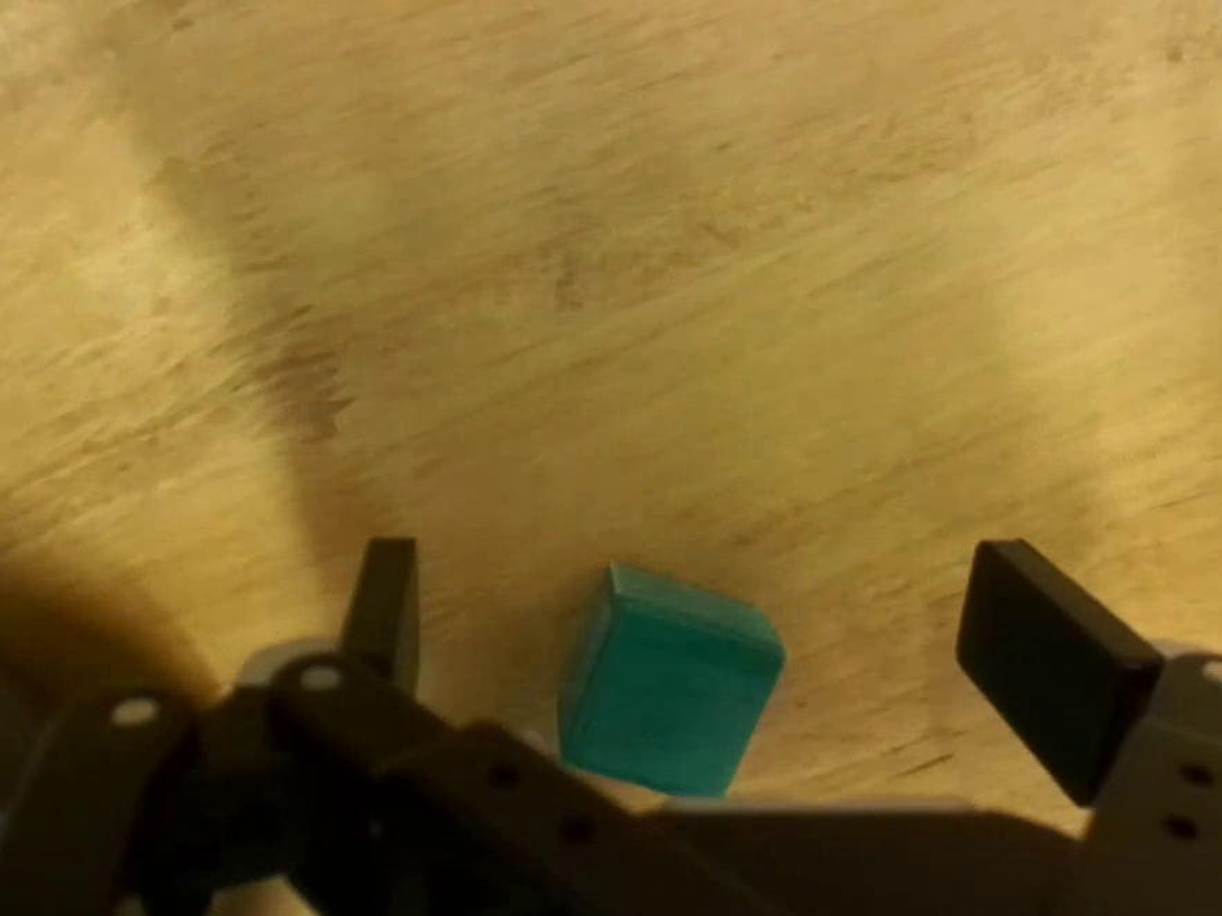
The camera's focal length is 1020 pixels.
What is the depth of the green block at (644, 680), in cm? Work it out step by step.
Real size ~ 3.6 cm
Edges: (574, 657), (759, 719)
Size in the image = sqrt((759 - 574)**2 + (719 - 657)**2) = 195 px
Depth = focal length * real size / size in the image = 1020 * 3.6 / 195 = 18.8 cm
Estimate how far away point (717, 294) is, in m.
0.190
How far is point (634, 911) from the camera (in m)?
0.072
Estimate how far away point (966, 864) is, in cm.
8.9
